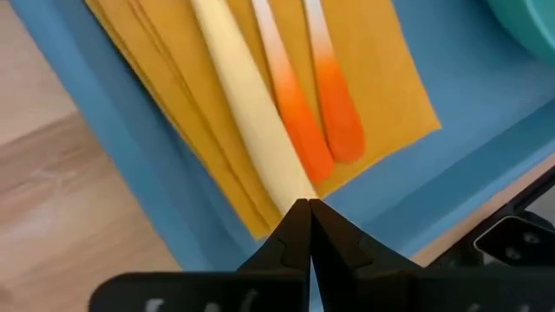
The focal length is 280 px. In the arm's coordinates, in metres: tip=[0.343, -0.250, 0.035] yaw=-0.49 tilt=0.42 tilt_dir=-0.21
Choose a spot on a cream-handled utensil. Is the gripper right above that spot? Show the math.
Cream-handled utensil: at (243, 103)
Spot straight below the gripper: (286, 192)
Error right in the picture: about -0.017 m
Error up in the picture: about 0.040 m
Picture right, in the arm's axes = (cos(yaw), sin(yaw)) = (cos(-0.49), sin(-0.49)) = (0.882, -0.471)
Picture up, in the arm's axes = (-sin(yaw), cos(yaw)) = (0.471, 0.882)
Move = error right * picture right + error up * picture up = -0.017 * (0.882, -0.471) + 0.040 * (0.471, 0.882) = (0.004, 0.043) m
Goal = tip + move = (0.343, -0.250) + (0.004, 0.043) = (0.347, -0.207) m
Length of the move = sqrt(0.004^2 + 0.043^2) = 0.043 m
Lined up (within 0.02 m)? 0.043 >= 0.02, so no
